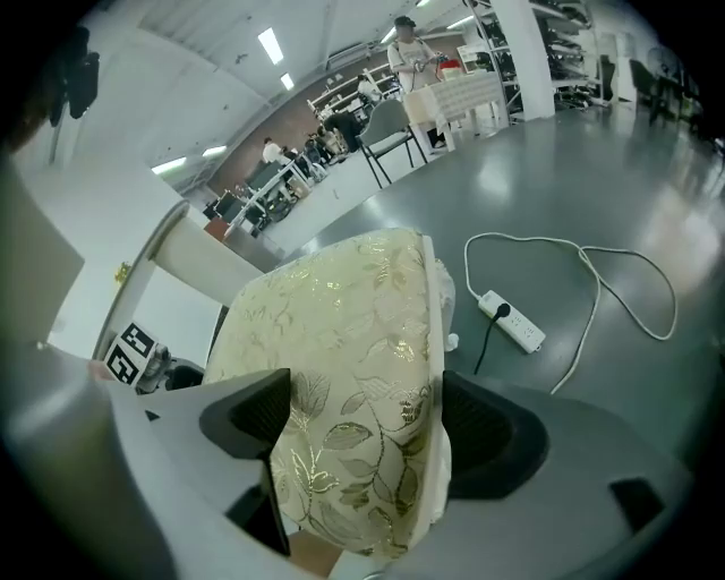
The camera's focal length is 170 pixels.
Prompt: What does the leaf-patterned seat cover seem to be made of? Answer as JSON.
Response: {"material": "fabric"}

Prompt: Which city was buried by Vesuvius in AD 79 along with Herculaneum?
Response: Pompeii

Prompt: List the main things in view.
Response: Patterned seat, power strip, white cable, chair, tables, people, ceiling lights, gripper jaws

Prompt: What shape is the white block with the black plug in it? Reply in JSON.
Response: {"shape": "rectangular"}

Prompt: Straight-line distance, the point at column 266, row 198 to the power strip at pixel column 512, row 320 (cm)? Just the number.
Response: 411

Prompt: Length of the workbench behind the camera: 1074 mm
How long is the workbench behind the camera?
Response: 1074 mm

